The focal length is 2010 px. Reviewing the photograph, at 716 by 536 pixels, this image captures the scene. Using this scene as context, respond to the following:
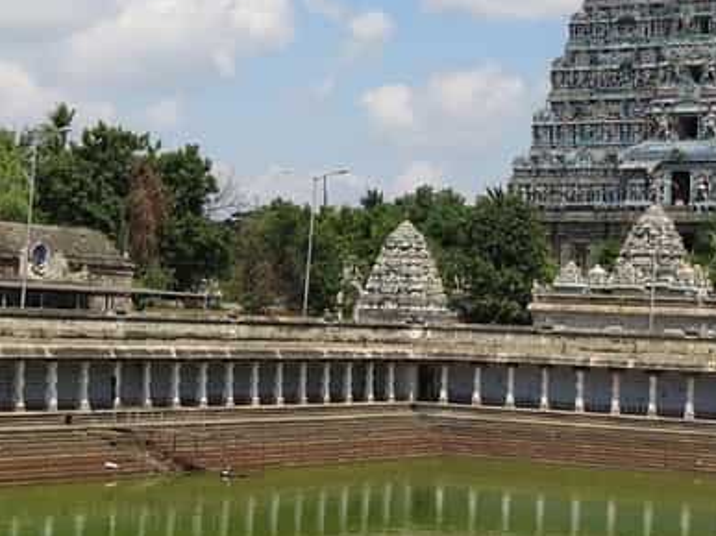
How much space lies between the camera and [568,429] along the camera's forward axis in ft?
178

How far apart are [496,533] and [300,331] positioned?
14121 millimetres

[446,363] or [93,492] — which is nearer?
[93,492]

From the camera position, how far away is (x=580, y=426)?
54.4 m

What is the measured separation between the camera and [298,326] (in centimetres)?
5471

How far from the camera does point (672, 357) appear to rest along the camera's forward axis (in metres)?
54.2

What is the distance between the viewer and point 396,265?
6645cm

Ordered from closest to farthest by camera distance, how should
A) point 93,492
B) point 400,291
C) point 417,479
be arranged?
point 93,492, point 417,479, point 400,291

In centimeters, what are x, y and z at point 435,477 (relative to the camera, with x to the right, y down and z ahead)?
(200, 540, 5155)

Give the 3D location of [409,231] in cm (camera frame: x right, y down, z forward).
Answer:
(173, -120, 6704)

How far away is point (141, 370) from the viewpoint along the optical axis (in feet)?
158

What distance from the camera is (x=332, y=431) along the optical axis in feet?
172

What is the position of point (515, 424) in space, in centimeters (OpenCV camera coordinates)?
(431, 428, 5504)

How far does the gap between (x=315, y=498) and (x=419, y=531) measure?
4.91 meters

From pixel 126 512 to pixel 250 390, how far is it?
12.3 m

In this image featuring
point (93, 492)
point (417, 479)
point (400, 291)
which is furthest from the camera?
point (400, 291)

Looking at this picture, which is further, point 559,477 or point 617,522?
point 559,477

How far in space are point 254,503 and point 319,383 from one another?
471 inches

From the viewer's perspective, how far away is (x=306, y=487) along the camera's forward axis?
47232 mm

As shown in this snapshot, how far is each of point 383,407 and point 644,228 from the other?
20.0 metres

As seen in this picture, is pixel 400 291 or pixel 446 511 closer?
pixel 446 511

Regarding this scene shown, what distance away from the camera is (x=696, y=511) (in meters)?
46.2

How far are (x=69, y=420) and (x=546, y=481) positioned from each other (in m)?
13.0
